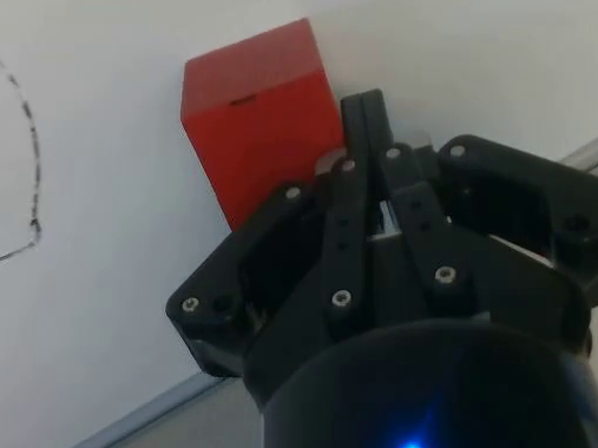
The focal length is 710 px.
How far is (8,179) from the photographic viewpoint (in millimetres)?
288

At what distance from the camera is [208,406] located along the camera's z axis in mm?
382

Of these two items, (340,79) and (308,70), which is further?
(340,79)

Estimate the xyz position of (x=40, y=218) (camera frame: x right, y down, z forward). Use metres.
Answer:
(-0.108, -0.002, 0.300)

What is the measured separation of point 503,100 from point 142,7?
14.5cm

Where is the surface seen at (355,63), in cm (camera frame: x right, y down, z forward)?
(2.2, -6.2, 27.5)

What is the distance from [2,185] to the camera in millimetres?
290

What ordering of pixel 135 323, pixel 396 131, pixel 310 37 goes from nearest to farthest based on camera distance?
pixel 310 37 < pixel 396 131 < pixel 135 323

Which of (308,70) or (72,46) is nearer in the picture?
(308,70)

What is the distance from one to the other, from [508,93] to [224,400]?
0.211m

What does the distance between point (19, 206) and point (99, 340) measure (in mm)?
81

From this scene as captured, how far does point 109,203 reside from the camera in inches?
11.79

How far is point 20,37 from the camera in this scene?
0.256 m

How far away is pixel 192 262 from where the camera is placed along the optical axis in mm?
322

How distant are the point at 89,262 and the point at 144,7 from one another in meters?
0.118

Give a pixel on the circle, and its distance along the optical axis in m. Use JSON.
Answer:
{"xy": [18, 142], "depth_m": 0.279}

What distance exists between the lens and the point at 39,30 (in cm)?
25.6

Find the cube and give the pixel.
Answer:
(258, 119)

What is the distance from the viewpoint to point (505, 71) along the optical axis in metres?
0.284
